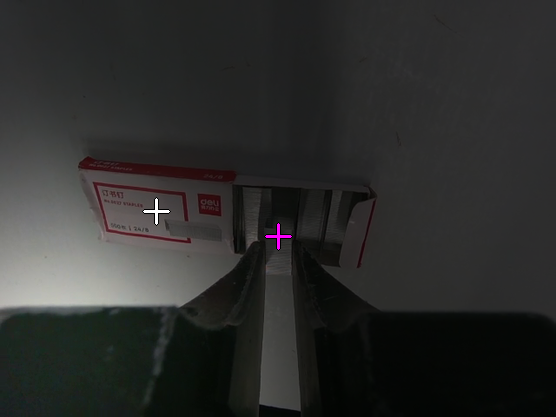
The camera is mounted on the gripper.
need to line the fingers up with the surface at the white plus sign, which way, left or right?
Should be left.
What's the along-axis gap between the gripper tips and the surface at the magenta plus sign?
About 0.7 cm.
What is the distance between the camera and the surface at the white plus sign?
Looks like 14.9 cm.
